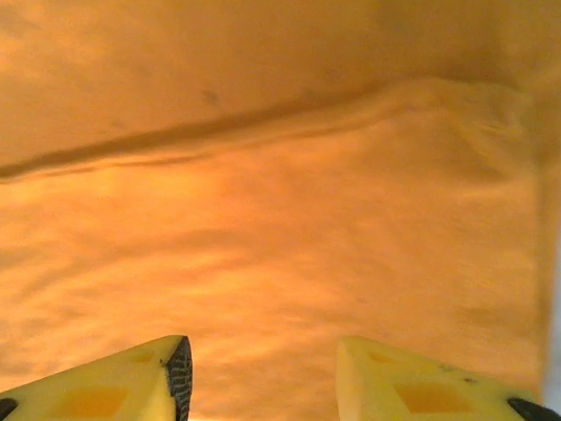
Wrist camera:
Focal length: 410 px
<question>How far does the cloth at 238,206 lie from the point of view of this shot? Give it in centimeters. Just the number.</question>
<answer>15.0</answer>
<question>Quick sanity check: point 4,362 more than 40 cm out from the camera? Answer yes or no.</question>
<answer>no</answer>
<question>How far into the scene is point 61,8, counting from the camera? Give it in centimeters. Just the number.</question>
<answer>13.7</answer>
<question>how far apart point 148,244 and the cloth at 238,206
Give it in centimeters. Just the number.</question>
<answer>4.3</answer>
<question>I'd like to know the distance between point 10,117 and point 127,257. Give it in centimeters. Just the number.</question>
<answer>7.2</answer>
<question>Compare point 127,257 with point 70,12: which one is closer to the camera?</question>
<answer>point 70,12</answer>
